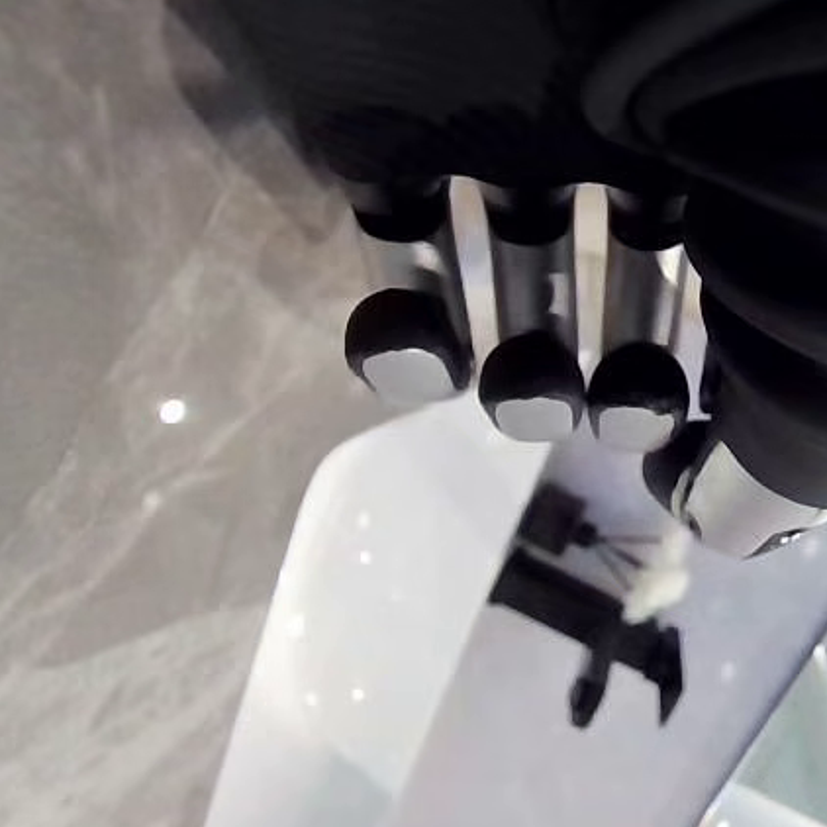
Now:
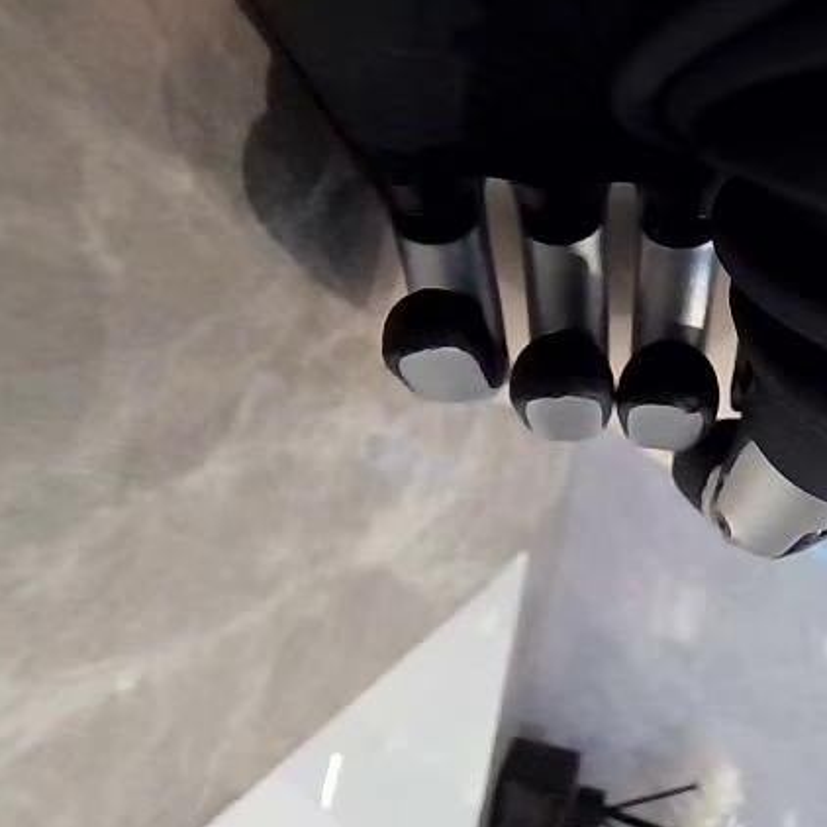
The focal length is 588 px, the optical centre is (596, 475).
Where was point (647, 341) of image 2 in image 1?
on the gripper
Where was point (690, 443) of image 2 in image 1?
on the gripper
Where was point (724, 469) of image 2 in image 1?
on the gripper
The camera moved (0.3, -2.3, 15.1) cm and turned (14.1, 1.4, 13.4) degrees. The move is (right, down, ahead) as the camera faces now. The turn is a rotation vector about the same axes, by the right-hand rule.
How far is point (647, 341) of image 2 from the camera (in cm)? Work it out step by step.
In image 1: it moves with the camera, so can't triangulate
Estimated depth ≈ 11.1 cm
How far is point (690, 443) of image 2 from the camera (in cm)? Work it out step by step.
In image 1: it moves with the camera, so can't triangulate
Estimated depth ≈ 11.3 cm
